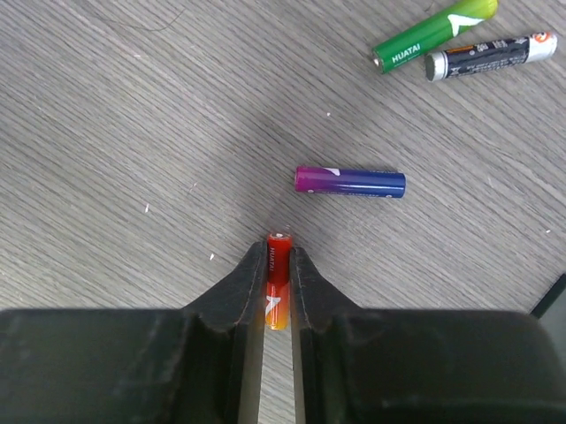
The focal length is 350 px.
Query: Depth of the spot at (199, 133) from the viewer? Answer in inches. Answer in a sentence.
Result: The range from the camera to the spot at (199, 133) is 5.4 inches.
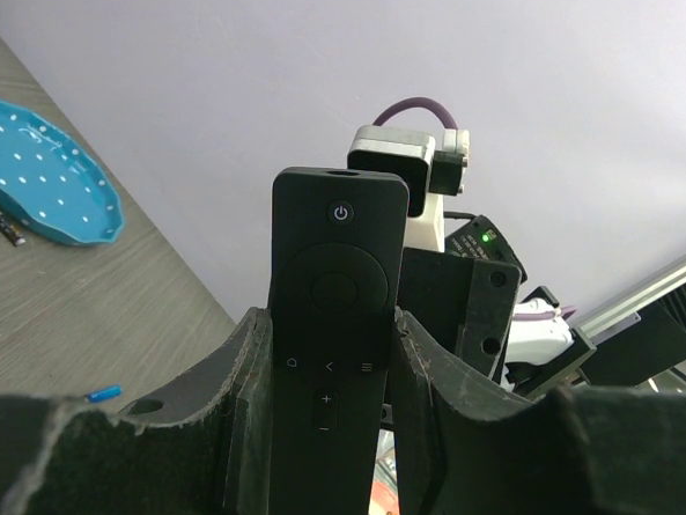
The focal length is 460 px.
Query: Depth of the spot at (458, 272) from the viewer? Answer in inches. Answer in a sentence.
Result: The range from the camera to the spot at (458, 272) is 8.8 inches.
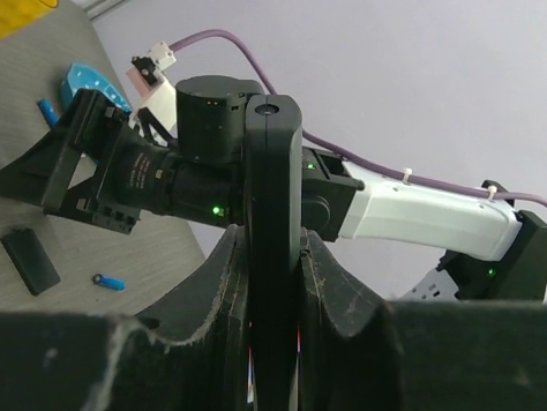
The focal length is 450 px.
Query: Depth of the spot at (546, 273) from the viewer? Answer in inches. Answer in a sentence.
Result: The range from the camera to the spot at (546, 273) is 17.0 inches.
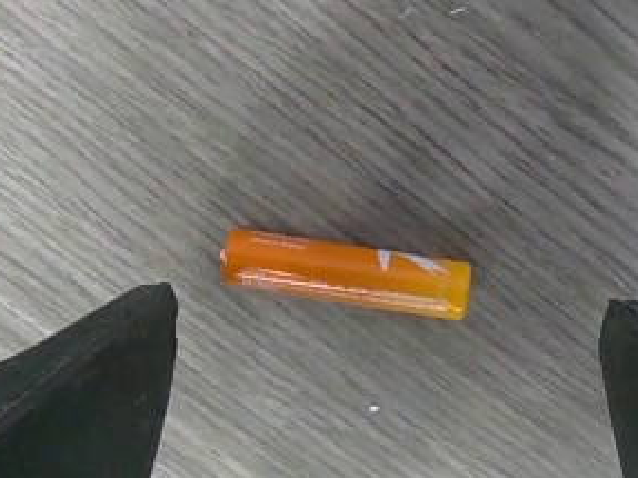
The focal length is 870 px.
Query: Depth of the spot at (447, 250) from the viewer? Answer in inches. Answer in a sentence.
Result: The range from the camera to the spot at (447, 250) is 6.1 inches.
